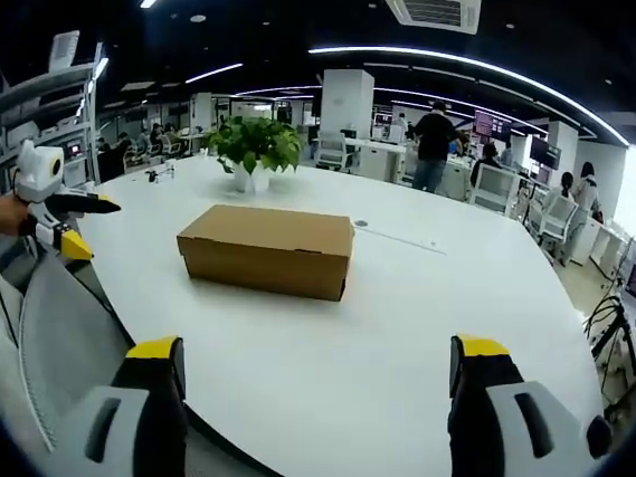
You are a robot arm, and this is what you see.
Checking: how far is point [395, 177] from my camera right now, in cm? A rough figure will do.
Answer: approx. 334 cm
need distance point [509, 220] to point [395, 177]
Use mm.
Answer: approx. 2645 mm
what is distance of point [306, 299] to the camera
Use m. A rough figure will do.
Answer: approx. 0.38 m
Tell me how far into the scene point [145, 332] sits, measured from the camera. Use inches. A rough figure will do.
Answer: approx. 11 in
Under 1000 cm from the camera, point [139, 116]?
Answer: yes
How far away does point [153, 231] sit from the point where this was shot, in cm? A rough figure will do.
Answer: approx. 55 cm
